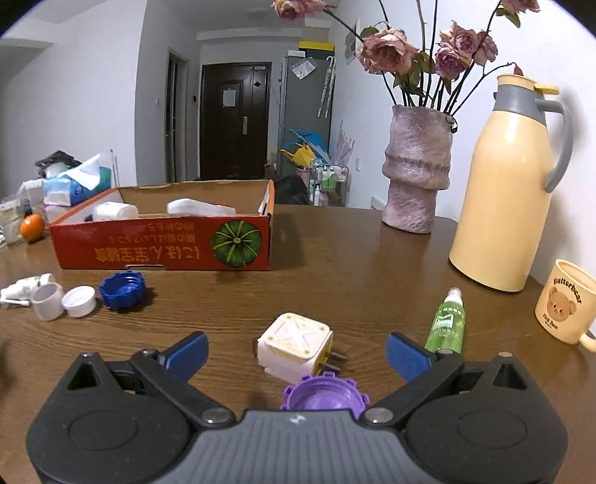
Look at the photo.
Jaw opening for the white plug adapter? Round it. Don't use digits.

Two inches

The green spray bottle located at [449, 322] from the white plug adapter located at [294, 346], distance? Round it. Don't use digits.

Five inches

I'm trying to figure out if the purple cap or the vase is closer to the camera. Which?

The purple cap

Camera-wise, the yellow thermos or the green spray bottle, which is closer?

The green spray bottle

